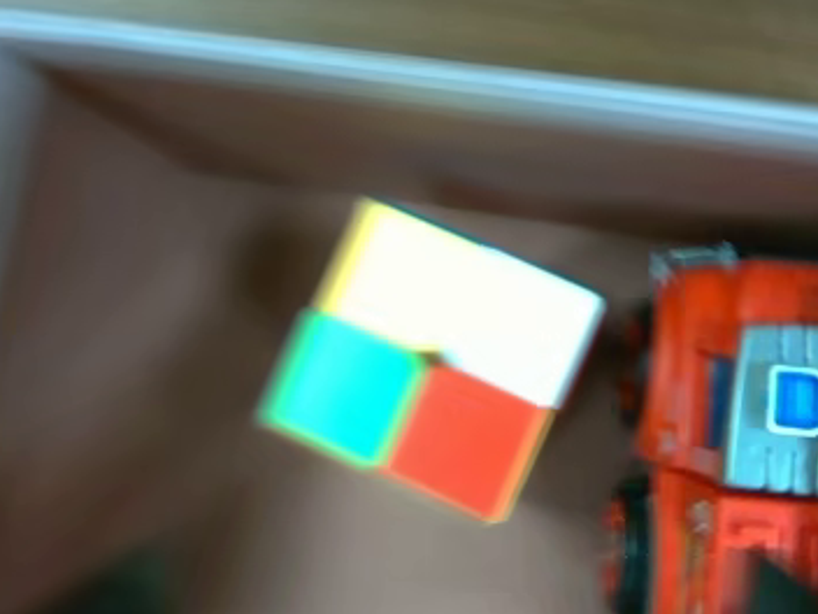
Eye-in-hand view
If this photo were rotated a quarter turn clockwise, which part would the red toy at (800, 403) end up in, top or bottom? bottom
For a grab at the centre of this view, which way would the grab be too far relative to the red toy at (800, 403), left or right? left
